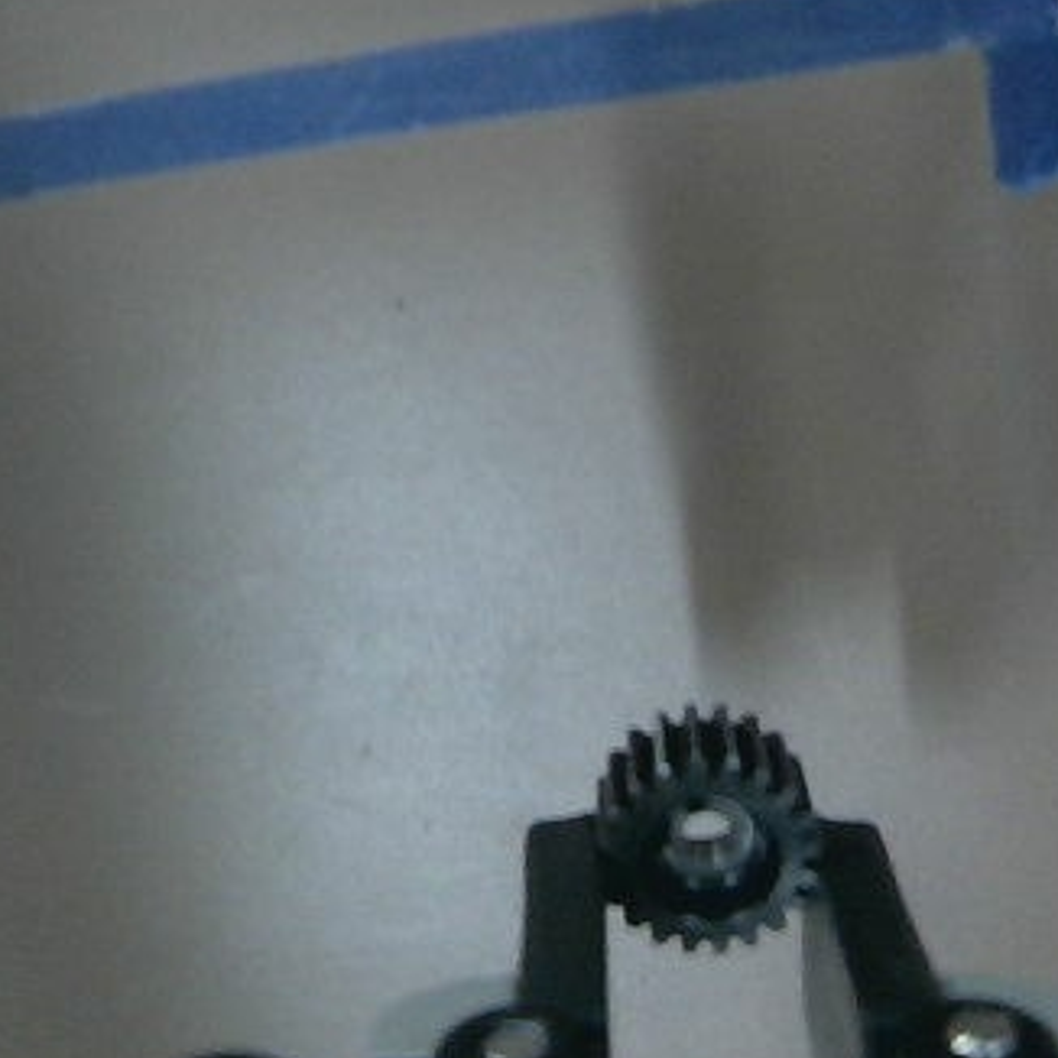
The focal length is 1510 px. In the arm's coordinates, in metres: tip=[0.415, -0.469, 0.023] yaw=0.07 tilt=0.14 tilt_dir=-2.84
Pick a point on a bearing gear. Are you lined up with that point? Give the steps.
Bearing gear: at (709, 835)
Where the gripper would land: (701, 916)
Gap right in the picture ≈ 0.001 m
Gap up in the picture ≈ 0.011 m
Picture right, in the arm's axes = (cos(yaw), sin(yaw)) = (cos(0.07), sin(0.07)) = (0.998, 0.070)
Picture up, in the arm's axes = (-sin(yaw), cos(yaw)) = (-0.070, 0.998)
Move = gap right * picture right + gap up * picture up = 0.001 * (0.998, 0.070) + 0.011 * (-0.070, 0.998) = (0.000, 0.011) m
Target = tip + move = (0.415, -0.469) + (0.000, 0.011) = (0.415, -0.458) m
Distance to move = sqrt(0.000^2 + 0.011^2) = 0.011 m
Lined up (within 0.02 m)? 0.011 < 0.02, so yes
